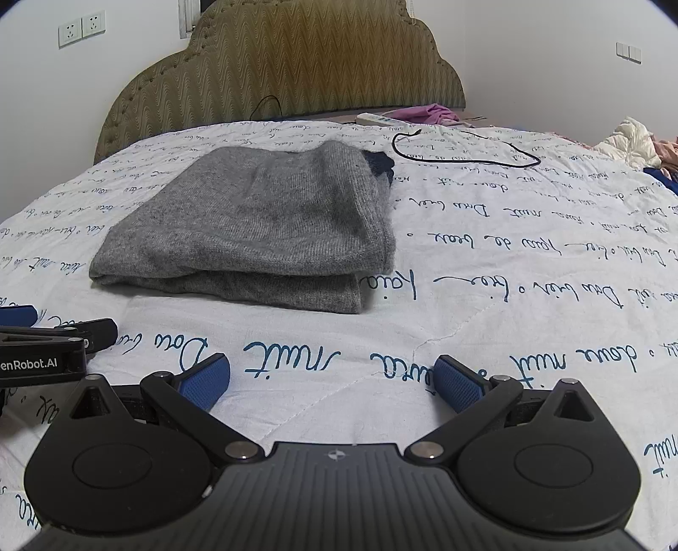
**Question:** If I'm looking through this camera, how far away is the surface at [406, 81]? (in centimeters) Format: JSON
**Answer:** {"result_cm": 144.9}

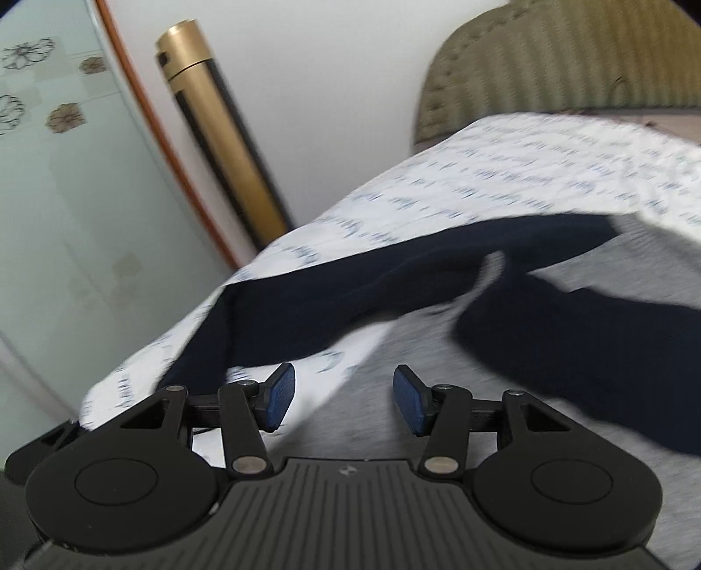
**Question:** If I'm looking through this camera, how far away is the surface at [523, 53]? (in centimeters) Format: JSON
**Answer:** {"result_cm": 59.4}

